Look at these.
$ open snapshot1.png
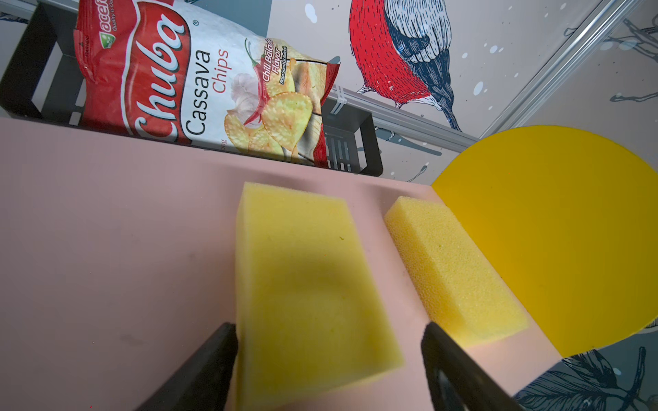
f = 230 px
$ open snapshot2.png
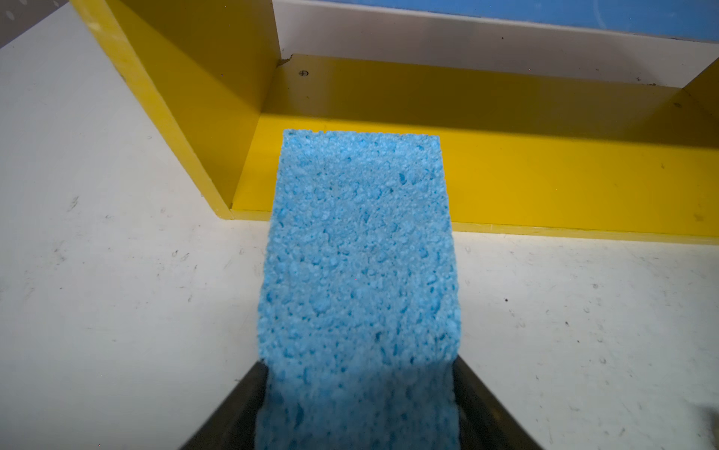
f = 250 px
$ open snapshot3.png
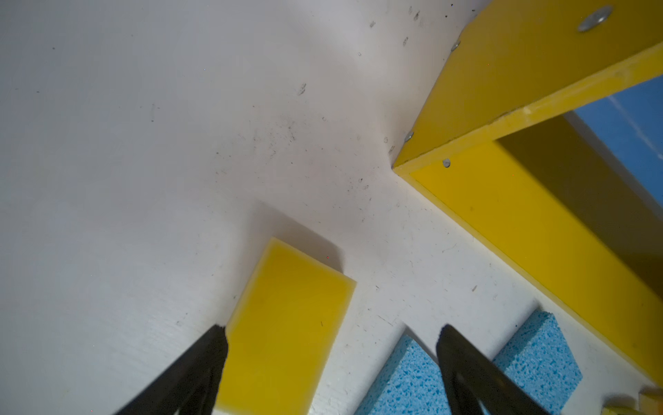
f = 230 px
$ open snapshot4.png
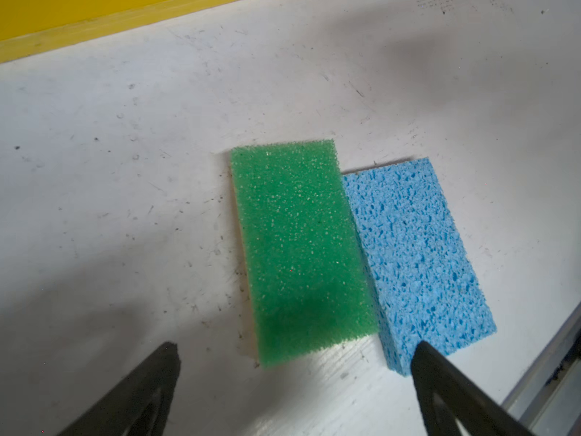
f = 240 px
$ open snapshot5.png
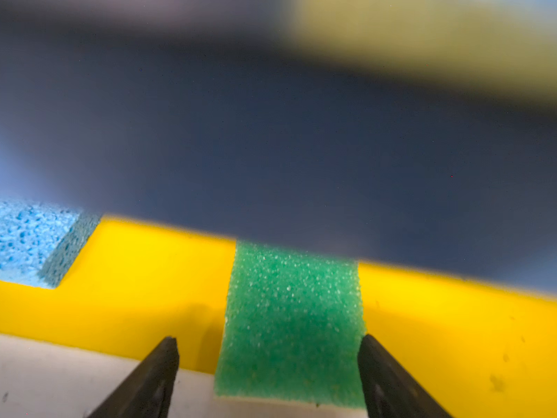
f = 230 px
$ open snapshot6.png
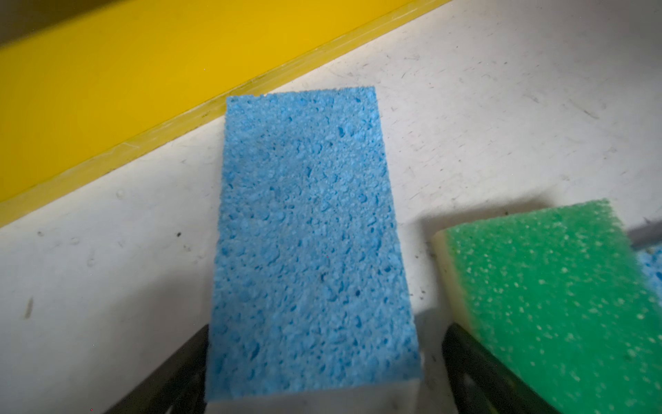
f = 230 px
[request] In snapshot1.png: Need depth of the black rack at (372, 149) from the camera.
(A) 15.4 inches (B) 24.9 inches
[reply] A
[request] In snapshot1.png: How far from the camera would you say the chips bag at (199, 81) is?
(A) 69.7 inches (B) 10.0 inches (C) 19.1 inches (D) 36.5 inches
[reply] B
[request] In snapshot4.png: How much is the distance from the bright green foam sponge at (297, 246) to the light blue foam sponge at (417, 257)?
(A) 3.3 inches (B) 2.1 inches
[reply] A
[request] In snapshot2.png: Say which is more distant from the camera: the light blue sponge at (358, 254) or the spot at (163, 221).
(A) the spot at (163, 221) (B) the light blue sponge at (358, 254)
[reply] A
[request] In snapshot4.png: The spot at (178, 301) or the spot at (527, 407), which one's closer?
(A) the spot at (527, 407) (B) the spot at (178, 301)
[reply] B
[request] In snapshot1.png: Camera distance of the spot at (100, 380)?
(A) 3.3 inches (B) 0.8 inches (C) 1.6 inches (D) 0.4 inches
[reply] A
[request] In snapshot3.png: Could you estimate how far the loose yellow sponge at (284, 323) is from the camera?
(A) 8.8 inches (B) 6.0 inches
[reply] B
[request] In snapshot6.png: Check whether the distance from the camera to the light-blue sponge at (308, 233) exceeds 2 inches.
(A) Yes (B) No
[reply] A
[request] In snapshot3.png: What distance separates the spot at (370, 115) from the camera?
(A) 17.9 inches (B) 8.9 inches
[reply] B
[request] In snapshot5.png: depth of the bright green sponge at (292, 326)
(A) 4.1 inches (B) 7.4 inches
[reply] A
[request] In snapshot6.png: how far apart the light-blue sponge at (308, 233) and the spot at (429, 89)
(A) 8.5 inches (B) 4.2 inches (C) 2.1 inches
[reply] B
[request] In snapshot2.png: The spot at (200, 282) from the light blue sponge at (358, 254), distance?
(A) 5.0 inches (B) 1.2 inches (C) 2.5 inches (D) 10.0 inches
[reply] A
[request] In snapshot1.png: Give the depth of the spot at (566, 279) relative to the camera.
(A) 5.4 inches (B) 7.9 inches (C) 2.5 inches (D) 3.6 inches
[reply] B
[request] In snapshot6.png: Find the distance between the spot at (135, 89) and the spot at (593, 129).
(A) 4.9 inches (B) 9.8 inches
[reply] B
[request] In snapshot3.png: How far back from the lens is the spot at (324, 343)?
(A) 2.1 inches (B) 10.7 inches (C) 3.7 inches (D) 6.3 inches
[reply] D
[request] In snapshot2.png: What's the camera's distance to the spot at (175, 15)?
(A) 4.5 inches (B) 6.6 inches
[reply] A
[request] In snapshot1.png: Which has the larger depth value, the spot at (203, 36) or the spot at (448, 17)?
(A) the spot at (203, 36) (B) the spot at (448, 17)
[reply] B
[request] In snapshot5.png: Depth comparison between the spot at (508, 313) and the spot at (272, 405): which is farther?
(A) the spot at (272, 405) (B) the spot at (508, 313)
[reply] B
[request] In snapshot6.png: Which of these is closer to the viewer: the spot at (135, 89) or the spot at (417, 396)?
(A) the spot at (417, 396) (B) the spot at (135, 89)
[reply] A
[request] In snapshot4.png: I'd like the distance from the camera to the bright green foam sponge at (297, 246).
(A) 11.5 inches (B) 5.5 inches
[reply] B
